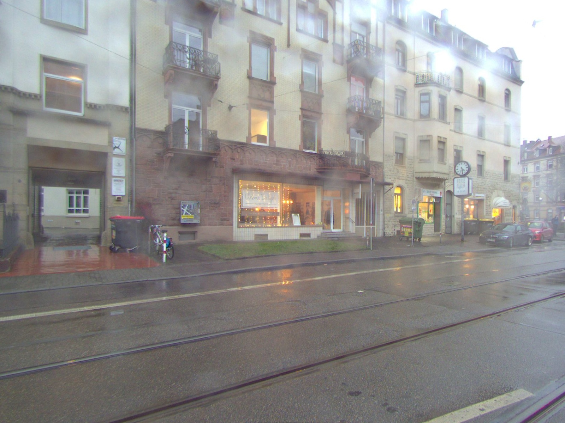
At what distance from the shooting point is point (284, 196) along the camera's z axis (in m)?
26.6

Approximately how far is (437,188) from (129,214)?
2355 centimetres

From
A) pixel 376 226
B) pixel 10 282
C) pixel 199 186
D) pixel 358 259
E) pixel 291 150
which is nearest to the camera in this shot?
pixel 10 282

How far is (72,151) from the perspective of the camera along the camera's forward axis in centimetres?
1506

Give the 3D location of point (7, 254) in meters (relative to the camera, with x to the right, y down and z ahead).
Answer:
(-7.40, 1.11, 9.59)

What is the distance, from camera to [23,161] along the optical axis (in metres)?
13.4

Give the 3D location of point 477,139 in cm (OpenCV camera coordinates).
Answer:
(1806, -644, 3167)

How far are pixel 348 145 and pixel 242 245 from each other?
1612 centimetres

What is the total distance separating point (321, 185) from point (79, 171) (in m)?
13.3

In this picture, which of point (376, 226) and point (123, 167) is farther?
point (376, 226)

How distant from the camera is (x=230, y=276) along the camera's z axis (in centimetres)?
1804

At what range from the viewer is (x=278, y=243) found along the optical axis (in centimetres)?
1444

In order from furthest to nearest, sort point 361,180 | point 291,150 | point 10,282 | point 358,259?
1. point 361,180
2. point 291,150
3. point 358,259
4. point 10,282

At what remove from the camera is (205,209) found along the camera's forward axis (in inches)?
691

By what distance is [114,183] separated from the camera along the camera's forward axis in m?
15.1

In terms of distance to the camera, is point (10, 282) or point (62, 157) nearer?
point (10, 282)

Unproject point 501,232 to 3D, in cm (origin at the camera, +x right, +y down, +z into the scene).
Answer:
(1347, 126, 2095)

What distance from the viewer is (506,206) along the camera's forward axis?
34615 millimetres

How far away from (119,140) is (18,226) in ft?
16.0

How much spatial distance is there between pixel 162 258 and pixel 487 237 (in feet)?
64.2

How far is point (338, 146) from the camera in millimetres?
22292

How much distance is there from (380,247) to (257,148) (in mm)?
8300
